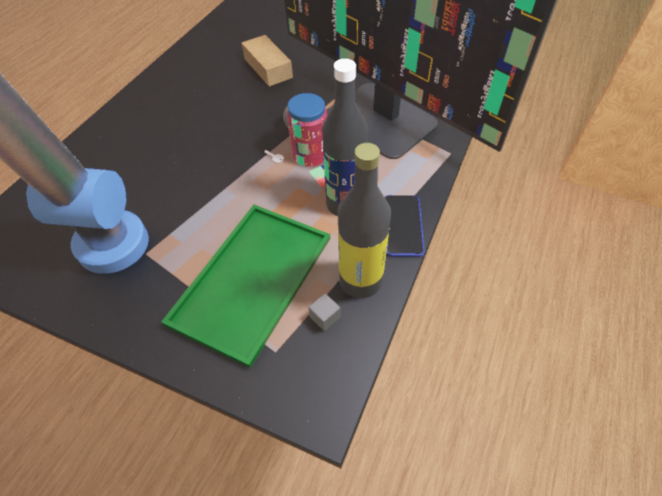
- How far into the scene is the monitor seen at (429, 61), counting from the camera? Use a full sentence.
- The estimated depth of the monitor seen at (429, 61) from the camera is 83.2 cm.
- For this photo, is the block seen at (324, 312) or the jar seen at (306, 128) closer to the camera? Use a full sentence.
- Of the block seen at (324, 312) and the jar seen at (306, 128), the lower depth value goes to the block.
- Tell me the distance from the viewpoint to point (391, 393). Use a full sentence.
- Point (391, 393) sits 159.2 cm from the camera.
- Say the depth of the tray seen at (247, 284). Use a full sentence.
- The range from the camera to the tray seen at (247, 284) is 79.9 cm.
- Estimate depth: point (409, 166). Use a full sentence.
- Looking through the camera, point (409, 166) is about 95.5 cm away.
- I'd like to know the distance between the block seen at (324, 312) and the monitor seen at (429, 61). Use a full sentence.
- The block seen at (324, 312) and the monitor seen at (429, 61) are 49.5 cm apart.
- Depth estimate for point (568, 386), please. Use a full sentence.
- The image puts point (568, 386) at a depth of 158.1 cm.
